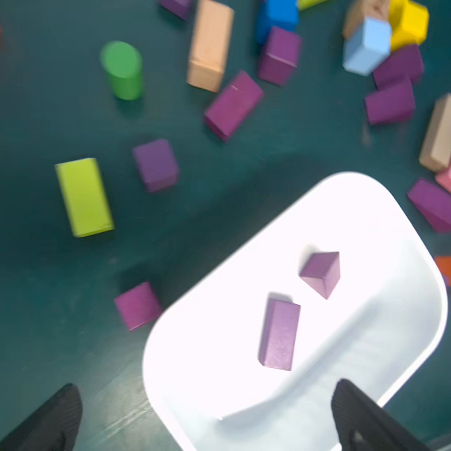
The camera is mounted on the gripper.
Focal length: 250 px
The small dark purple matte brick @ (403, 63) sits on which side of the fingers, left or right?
right
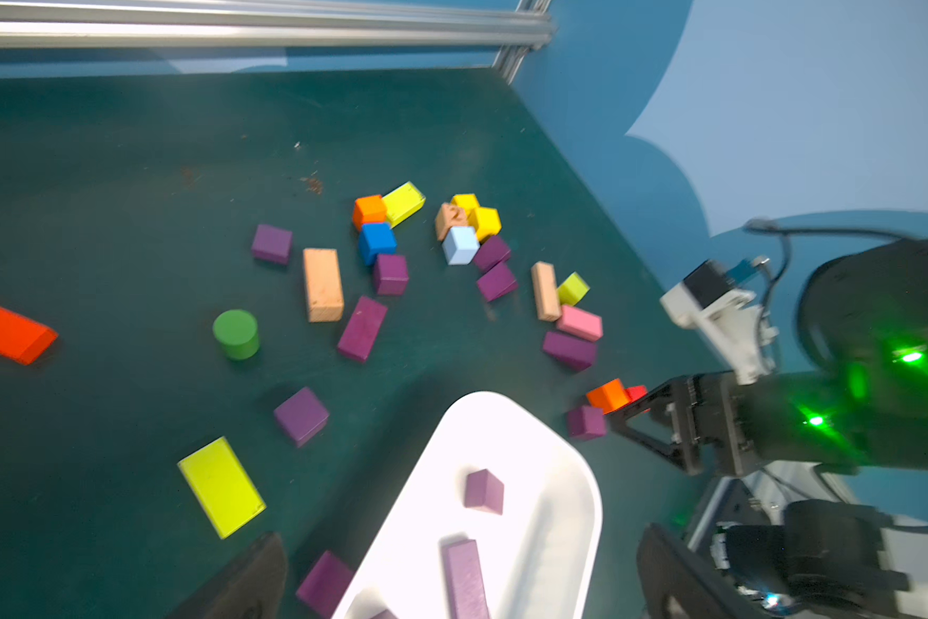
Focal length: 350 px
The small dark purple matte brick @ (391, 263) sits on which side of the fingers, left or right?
left
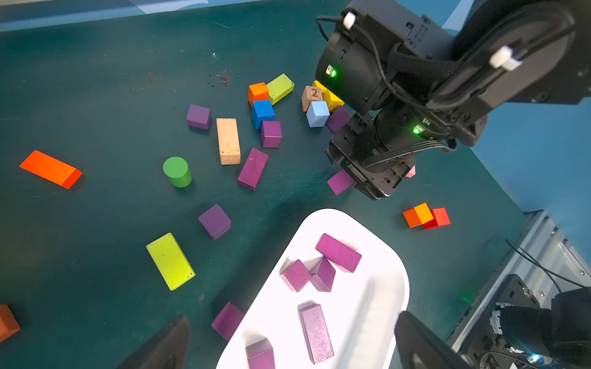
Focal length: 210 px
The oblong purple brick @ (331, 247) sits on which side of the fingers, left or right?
right
